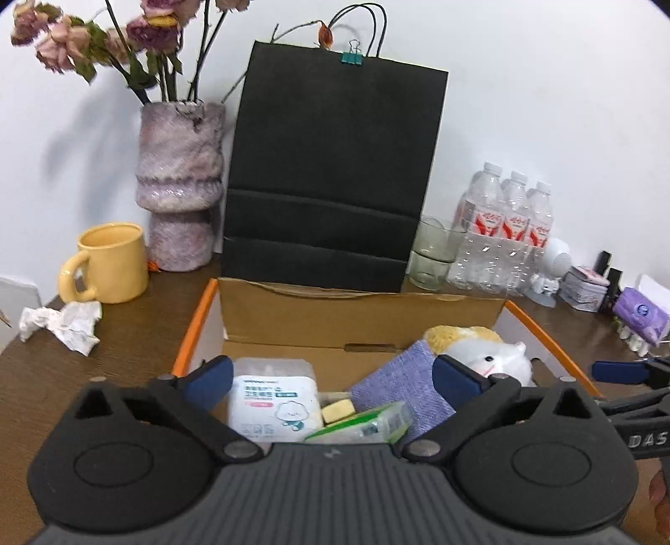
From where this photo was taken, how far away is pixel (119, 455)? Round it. ~0.05 metres
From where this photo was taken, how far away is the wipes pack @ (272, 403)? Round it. ~0.20 metres
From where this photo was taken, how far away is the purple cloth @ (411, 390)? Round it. ~0.20 metres
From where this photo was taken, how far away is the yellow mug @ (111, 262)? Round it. ~0.30 metres
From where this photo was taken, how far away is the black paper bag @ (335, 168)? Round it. ~0.37 metres
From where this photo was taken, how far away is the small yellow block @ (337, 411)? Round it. ~0.19 metres
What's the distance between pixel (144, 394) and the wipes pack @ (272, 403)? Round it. ~0.13 metres
